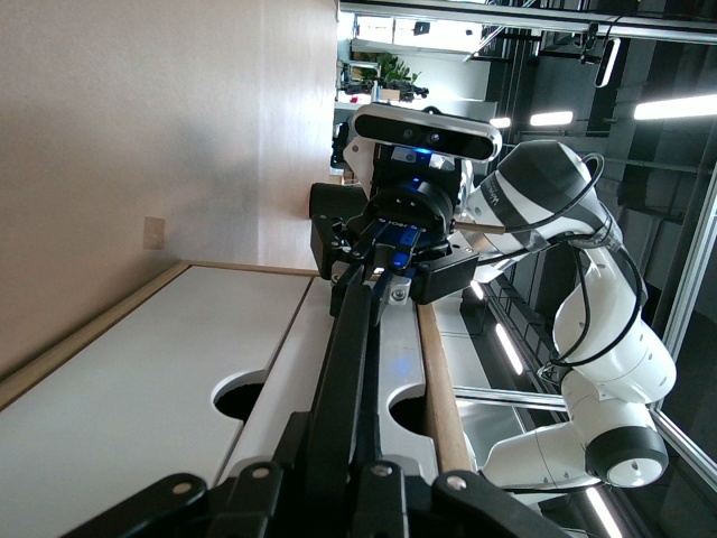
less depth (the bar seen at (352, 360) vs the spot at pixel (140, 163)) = the bar seen at (352, 360)
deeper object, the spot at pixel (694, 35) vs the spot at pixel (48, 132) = the spot at pixel (694, 35)
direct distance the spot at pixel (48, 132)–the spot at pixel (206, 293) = 138 millimetres
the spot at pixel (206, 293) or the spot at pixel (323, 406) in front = the spot at pixel (323, 406)
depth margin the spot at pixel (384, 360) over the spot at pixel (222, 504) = 133 millimetres
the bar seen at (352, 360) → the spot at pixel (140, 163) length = 220 millimetres
